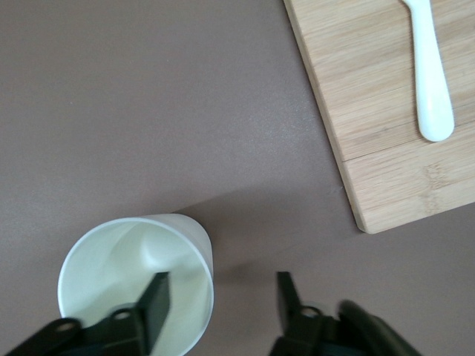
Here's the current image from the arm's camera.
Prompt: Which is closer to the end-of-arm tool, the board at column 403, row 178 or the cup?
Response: The cup.

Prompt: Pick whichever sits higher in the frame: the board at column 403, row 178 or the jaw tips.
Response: The board at column 403, row 178.

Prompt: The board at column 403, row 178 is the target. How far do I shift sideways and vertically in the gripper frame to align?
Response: Right 0.126 m, up 0.056 m.

